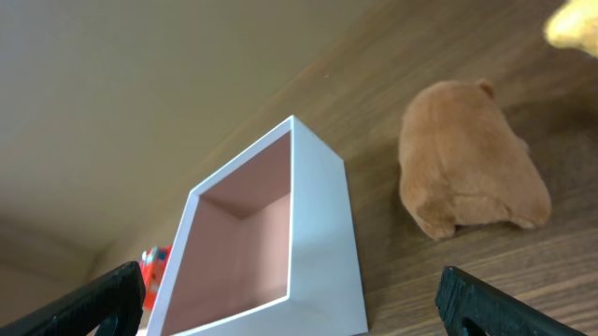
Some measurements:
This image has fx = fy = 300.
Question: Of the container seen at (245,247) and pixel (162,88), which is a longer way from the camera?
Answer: pixel (162,88)

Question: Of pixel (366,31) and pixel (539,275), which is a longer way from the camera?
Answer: pixel (366,31)

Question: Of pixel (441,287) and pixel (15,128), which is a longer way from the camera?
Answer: pixel (15,128)

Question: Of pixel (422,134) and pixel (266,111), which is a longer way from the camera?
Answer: pixel (266,111)

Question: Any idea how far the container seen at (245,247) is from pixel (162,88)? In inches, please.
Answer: roughly 16.3 in

